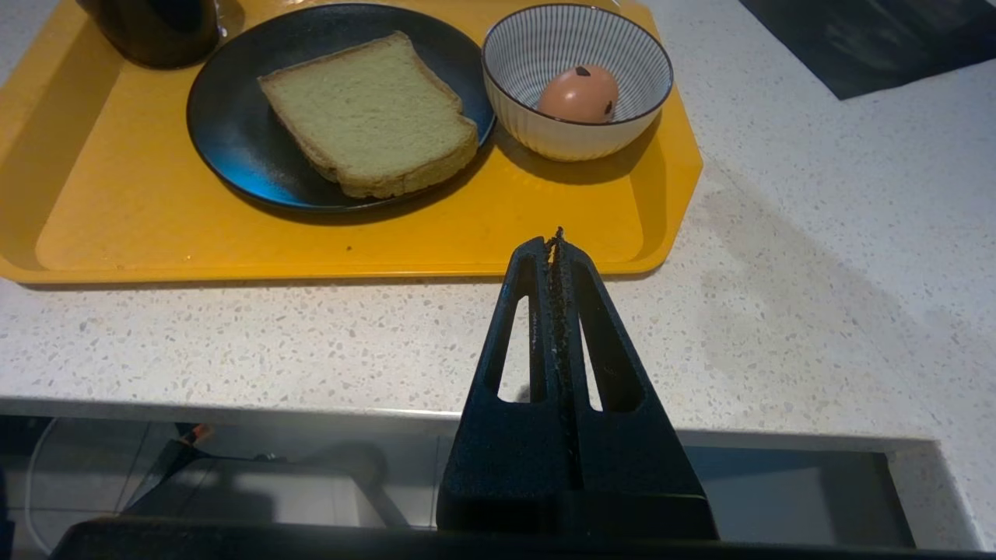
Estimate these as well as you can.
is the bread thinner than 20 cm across Yep.
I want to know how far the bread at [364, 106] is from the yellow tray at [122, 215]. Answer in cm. My estimate is 16.1 cm.
